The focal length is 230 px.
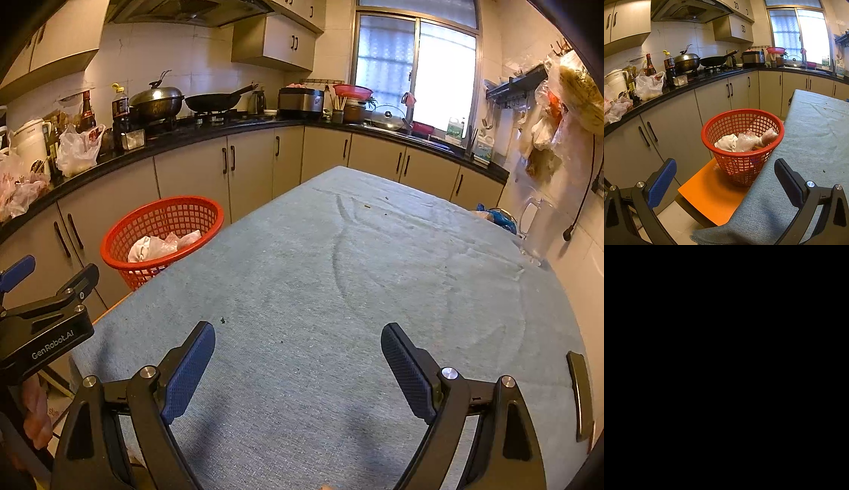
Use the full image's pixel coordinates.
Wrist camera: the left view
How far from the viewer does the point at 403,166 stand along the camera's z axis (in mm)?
1282

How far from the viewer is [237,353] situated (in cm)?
16.7

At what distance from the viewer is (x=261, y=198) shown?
137.9cm

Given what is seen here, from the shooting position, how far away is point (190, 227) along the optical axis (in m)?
0.41

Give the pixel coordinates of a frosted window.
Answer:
[416, 71]

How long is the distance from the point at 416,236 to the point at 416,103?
186.5cm

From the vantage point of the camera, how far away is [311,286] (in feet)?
0.77

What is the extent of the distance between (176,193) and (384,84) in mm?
1955

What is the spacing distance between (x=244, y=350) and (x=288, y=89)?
5.680 ft

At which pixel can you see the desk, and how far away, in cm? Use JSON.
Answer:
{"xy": [340, 283], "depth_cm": 24.3}

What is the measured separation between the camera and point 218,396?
0.447ft

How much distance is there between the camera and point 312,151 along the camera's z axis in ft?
5.05

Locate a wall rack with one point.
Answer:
[518, 85]

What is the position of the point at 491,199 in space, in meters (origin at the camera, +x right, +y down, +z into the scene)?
(1.236, -0.387, 1.042)

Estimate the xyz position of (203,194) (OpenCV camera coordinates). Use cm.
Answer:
(-42.3, -29.5, 95.4)

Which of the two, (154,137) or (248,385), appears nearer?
(248,385)

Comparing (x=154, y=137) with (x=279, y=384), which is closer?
(x=279, y=384)

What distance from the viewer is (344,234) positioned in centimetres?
32.2

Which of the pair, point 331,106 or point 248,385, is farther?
point 331,106

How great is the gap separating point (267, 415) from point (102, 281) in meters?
0.84
